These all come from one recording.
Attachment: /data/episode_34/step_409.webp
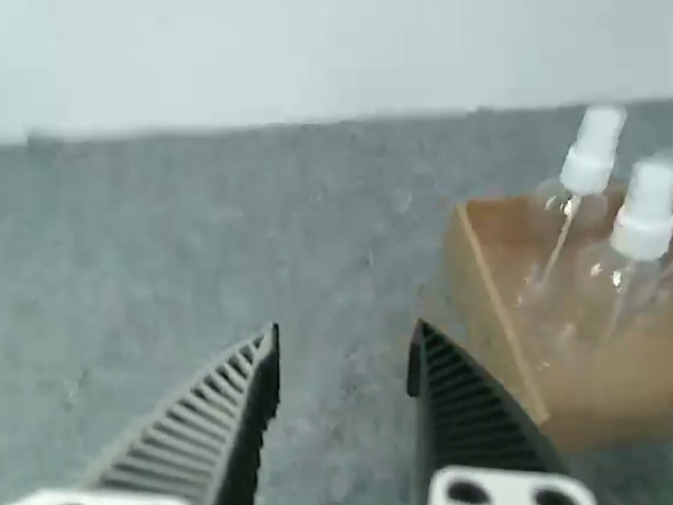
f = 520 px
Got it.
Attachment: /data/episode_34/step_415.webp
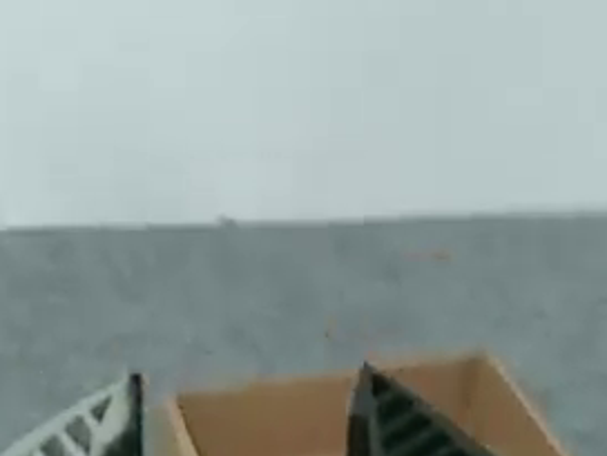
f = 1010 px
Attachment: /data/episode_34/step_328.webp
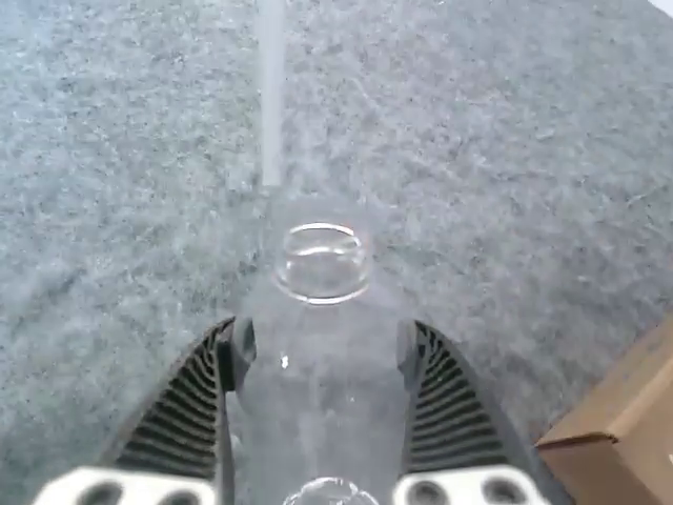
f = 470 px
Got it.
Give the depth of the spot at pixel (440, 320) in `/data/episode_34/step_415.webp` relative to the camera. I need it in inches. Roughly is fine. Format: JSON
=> {"estimate_in": 22}
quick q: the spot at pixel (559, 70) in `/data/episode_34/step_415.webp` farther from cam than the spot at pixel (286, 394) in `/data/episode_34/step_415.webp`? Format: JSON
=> {"estimate": true}
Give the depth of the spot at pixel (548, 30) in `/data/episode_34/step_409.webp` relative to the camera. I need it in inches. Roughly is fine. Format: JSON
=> {"estimate_in": 20}
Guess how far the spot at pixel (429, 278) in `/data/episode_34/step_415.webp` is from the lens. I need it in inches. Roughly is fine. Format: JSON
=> {"estimate_in": 23}
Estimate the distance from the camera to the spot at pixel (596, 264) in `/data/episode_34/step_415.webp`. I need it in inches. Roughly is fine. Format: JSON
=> {"estimate_in": 24}
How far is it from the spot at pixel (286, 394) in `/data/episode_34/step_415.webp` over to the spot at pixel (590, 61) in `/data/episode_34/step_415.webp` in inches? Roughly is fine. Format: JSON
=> {"estimate_in": 12}
